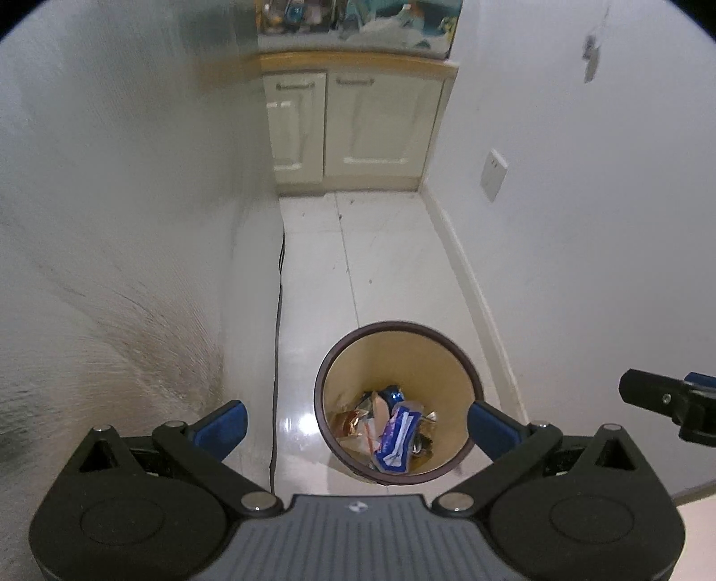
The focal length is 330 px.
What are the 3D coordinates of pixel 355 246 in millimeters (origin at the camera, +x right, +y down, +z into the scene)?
(-5, -237, 984)

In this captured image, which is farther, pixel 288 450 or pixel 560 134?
pixel 288 450

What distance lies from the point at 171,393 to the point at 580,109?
679mm

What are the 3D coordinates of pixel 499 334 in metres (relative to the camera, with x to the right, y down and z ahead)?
(0.344, 0.020, 0.761)

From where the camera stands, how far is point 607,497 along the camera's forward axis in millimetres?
49

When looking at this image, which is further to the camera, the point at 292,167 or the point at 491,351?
the point at 292,167

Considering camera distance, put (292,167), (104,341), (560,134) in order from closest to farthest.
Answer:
(104,341) → (560,134) → (292,167)

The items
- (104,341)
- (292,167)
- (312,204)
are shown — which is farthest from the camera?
(312,204)

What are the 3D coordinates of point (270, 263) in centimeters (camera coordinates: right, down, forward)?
(-19.5, -14.2, 72.8)

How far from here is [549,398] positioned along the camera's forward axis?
0.578 m

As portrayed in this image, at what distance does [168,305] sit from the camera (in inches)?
8.79

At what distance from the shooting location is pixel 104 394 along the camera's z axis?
0.436 feet

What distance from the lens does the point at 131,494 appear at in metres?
0.052

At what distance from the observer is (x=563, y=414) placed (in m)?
0.536

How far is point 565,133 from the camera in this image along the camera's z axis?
43.4cm

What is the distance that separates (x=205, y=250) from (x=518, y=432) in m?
0.320

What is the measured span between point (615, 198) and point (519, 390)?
0.468 meters

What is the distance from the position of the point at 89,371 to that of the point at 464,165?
939mm

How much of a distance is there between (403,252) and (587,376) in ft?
2.139

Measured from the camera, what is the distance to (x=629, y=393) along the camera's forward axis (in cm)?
10.7

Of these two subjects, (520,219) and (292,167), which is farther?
(292,167)

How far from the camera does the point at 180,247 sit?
0.814 ft

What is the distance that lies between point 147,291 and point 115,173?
82 millimetres
